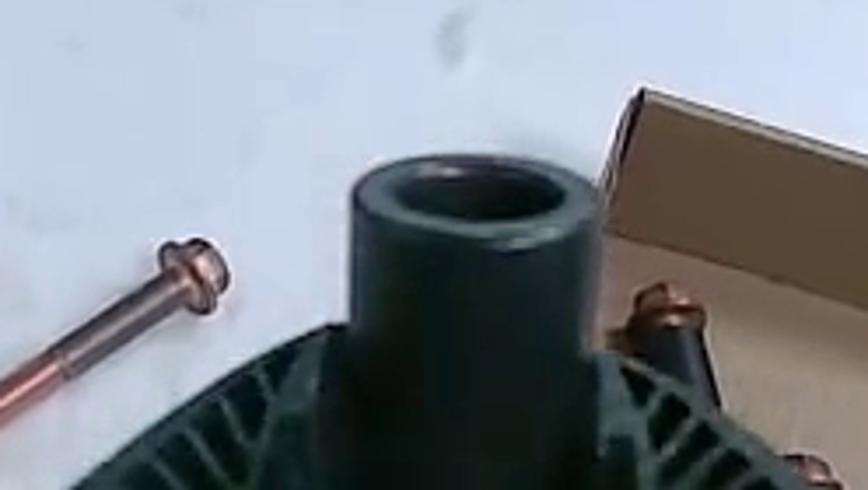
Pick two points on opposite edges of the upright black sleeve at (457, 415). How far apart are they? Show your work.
True size ≈ 2.0 cm
Edge pixels: (353, 415), (594, 417)
Size in pixels = sqrt((594 - 353)^2 + (417 - 415)^2) = 241 px
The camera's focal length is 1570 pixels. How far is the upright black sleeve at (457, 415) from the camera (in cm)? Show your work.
Depth = focal length * true size / size in pixels = 1570 * 2.0 / 241 = 13.0 cm
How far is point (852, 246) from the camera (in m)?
0.419
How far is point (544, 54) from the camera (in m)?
0.479
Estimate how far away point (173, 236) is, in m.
0.403
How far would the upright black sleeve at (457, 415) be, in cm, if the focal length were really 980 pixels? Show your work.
Depth = focal length * true size / size in pixels = 980 * 2.0 / 241 = 8.1 cm
